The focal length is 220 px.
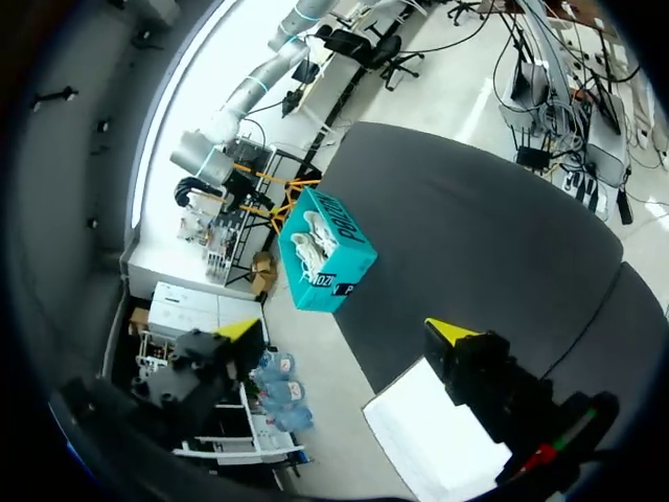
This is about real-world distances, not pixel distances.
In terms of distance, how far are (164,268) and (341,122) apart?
358.4cm

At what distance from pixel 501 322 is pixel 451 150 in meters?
0.472

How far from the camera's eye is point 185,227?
9.881 feet

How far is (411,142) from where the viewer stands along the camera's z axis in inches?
26.18

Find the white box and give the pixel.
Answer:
[439, 440]

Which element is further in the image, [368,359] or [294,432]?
[294,432]

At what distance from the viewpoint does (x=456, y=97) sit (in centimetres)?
133.4

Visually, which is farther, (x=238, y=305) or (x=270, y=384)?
(x=238, y=305)

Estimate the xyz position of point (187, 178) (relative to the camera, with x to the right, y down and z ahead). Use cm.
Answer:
(-185.5, -82.2, 212.8)

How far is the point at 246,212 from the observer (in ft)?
9.472

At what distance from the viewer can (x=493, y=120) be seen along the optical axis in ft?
3.440

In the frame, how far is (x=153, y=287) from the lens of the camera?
2593 millimetres

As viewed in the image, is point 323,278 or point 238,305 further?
point 238,305

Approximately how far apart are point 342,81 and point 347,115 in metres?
0.711

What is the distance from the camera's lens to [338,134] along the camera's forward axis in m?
2.842

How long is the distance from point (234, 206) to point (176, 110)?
3.080 m

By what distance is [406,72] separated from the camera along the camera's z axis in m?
1.906

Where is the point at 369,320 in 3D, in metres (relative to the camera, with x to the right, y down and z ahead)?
(0.091, 0.227, 0.637)
